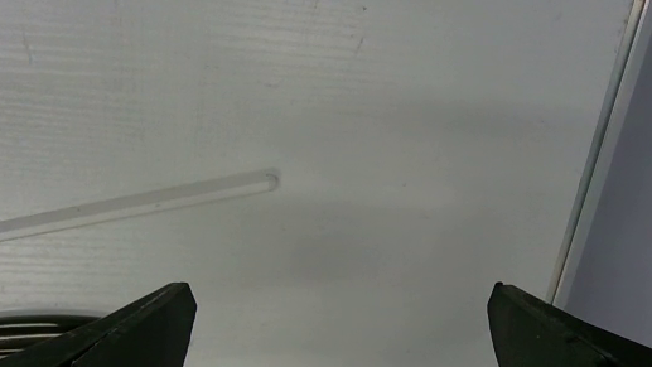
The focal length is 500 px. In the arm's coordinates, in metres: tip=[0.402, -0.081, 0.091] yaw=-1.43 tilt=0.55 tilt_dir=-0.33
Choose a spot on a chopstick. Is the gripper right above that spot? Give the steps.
Chopstick: pixel (115, 208)
Where the gripper would land: (288, 204)
Offset right in the image ~ -0.074 m
Offset up in the image ~ 0.004 m
Image right, in the arm's axes = (cos(yaw), sin(yaw)) = (cos(-1.43), sin(-1.43)) = (0.140, -0.990)
Image up, in the arm's axes = (-sin(yaw), cos(yaw)) = (0.990, 0.140)
Move = offset right * image right + offset up * image up = -0.074 * (0.140, -0.990) + 0.004 * (0.990, 0.140) = (-0.006, 0.074) m
Target = tip + move = (0.402, -0.081) + (-0.006, 0.074) = (0.396, -0.007) m
Length of the move = sqrt((-0.006)**2 + 0.074**2) = 0.074 m
Lined up (within 0.02 m)? 0.074 >= 0.02, so no
